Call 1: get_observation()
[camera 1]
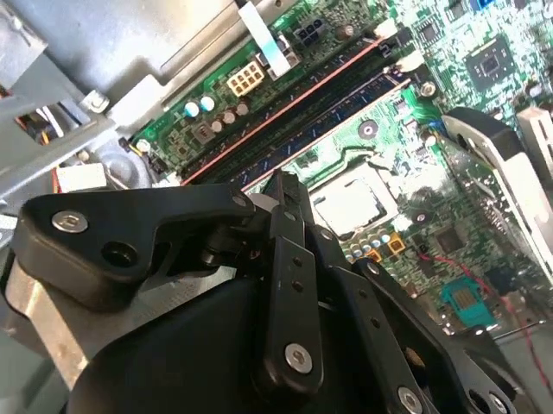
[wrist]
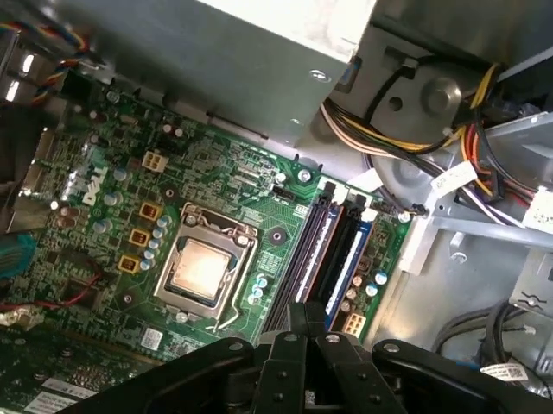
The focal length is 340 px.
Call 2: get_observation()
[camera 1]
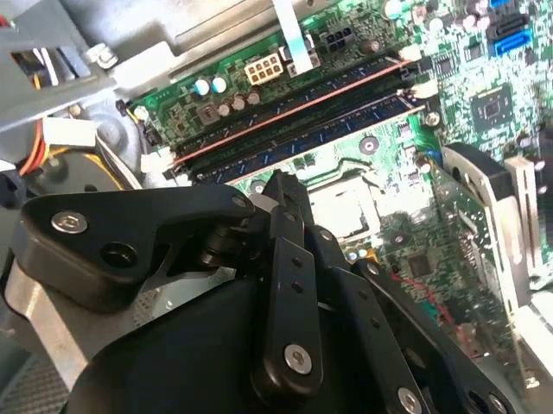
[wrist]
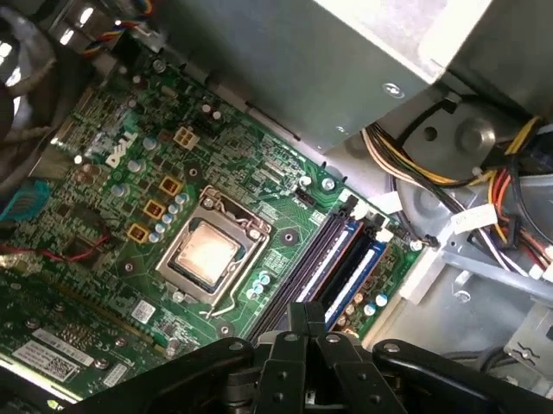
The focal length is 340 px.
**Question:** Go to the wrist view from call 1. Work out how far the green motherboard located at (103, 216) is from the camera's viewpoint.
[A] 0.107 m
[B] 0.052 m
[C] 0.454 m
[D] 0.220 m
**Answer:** [D] 0.220 m

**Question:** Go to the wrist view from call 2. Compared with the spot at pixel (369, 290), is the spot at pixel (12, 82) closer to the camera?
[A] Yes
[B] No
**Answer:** [A] Yes

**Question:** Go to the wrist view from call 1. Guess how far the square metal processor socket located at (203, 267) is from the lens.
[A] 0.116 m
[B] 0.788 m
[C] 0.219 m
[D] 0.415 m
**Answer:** [C] 0.219 m

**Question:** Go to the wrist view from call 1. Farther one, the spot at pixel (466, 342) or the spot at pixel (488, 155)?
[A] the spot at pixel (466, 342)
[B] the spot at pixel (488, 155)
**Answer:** [A] the spot at pixel (466, 342)

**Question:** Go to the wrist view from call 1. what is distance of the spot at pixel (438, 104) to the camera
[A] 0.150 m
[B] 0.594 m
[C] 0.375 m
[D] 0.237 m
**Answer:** [D] 0.237 m

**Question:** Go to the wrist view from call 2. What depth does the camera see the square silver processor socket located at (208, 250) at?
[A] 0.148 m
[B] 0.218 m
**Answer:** [B] 0.218 m

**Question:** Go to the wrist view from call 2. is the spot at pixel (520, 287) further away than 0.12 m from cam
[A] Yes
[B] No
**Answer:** [A] Yes

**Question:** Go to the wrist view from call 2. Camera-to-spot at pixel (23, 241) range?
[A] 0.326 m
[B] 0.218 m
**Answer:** [B] 0.218 m

